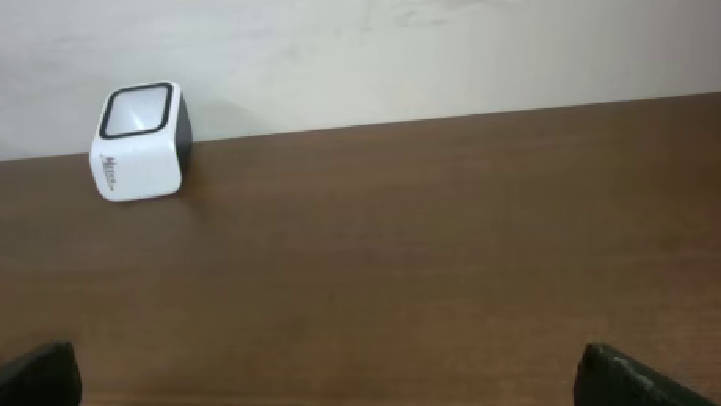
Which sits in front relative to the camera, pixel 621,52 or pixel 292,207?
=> pixel 292,207
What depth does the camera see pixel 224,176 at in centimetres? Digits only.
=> 55.1
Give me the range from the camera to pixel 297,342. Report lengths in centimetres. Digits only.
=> 33.8
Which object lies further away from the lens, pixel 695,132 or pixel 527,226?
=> pixel 695,132
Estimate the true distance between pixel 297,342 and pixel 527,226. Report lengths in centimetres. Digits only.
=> 21.0
